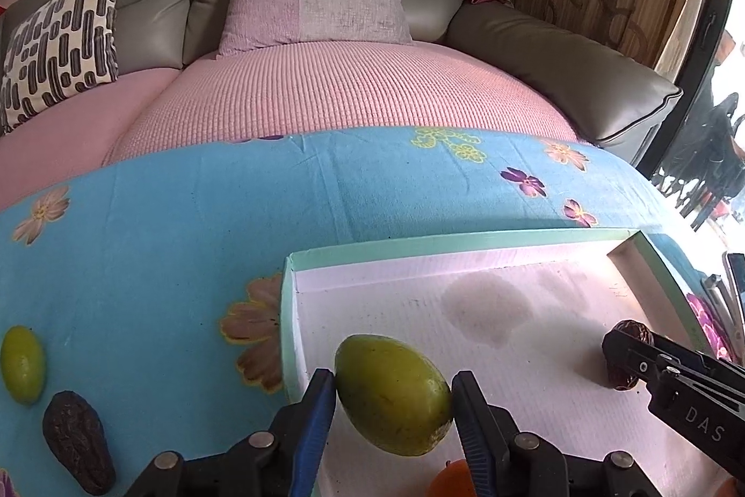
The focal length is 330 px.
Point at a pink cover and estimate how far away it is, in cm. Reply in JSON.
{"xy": [304, 87], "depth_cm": 35.3}
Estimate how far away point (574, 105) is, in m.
0.46
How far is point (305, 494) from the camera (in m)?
0.07
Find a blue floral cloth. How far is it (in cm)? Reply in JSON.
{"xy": [140, 269], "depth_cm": 17.2}
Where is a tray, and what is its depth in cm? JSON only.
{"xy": [522, 308], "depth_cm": 19.4}
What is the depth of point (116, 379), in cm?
13.0
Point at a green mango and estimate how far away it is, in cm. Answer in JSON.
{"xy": [394, 395], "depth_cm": 10.4}
